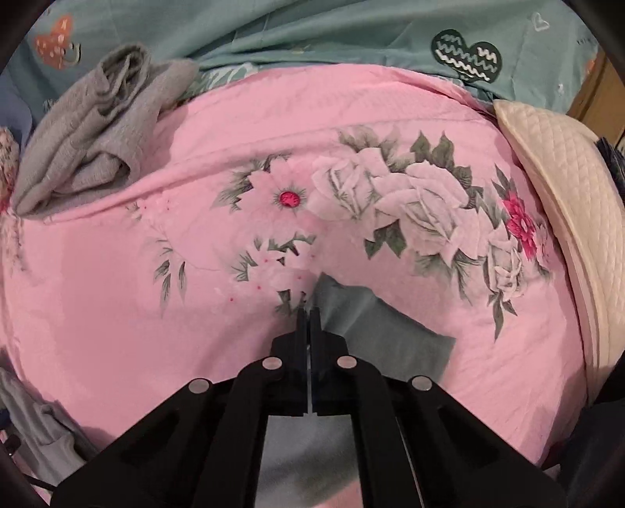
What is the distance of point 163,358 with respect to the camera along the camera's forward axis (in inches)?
5.00

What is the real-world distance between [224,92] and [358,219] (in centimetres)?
19.8

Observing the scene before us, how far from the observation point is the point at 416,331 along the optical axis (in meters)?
0.141

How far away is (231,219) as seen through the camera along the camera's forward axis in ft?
0.550

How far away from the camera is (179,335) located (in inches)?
5.29

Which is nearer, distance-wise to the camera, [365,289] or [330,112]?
[365,289]

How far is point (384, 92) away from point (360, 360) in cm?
28.5

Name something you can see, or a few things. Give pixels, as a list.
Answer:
- cream quilted cushion (558, 195)
- folded grey garment (89, 152)

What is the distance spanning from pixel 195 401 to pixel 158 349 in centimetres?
9.8

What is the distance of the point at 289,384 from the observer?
7.2 cm

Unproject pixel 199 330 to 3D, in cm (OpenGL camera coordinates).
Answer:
(-7.0, -4.8, -13.7)

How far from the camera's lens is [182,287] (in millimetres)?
147

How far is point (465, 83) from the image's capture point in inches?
9.47

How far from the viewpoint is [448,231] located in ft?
0.567

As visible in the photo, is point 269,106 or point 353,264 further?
point 269,106

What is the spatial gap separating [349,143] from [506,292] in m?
0.191

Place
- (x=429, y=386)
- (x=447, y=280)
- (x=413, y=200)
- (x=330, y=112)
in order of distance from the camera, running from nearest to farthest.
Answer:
(x=429, y=386) → (x=447, y=280) → (x=413, y=200) → (x=330, y=112)

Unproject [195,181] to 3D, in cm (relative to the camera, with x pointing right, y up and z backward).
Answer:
(-9.5, 6.1, -17.8)
